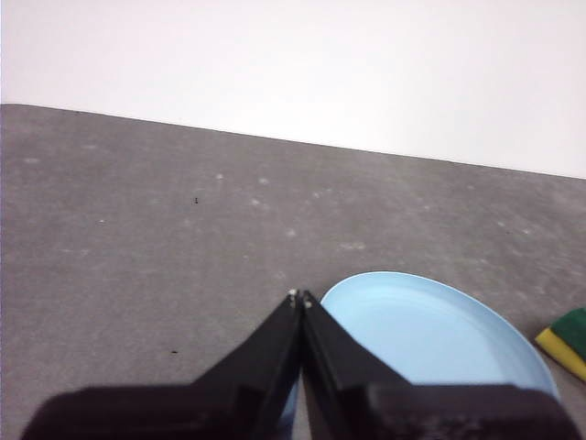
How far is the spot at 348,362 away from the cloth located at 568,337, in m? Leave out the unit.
0.406
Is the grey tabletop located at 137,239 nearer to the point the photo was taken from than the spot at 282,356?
no
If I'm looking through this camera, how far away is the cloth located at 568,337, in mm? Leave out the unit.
399
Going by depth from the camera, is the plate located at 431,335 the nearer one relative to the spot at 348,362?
no
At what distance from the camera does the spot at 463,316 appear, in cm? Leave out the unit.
42.4
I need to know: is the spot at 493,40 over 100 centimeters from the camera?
no
